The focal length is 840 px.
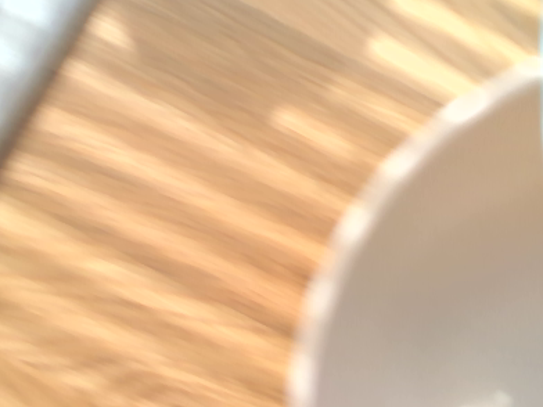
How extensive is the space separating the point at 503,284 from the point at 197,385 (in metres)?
0.111

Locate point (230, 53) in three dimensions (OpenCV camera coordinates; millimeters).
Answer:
(-14, -53, 295)

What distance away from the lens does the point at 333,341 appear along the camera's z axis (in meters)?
0.231

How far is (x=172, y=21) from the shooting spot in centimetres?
29.3

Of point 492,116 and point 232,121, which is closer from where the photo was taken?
point 492,116

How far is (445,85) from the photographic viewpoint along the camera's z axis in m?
0.301

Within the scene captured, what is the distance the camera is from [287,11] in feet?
0.974

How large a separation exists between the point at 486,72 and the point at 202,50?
0.330ft

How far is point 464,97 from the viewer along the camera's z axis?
302 millimetres

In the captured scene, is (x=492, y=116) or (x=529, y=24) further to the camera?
(x=529, y=24)

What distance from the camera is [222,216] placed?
0.962 feet

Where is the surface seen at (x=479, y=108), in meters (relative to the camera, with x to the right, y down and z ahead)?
(0.050, -0.023, 0.207)

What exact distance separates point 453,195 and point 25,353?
0.503 feet

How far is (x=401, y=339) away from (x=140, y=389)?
9.0 centimetres

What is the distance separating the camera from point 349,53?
298mm

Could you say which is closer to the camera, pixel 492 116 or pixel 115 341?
pixel 492 116

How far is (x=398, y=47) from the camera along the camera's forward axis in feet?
0.984

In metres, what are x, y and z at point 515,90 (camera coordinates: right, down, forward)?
(0.059, -0.027, 0.209)

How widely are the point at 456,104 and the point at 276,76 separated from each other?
64 millimetres

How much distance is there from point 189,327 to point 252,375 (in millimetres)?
28

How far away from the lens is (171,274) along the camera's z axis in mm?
291
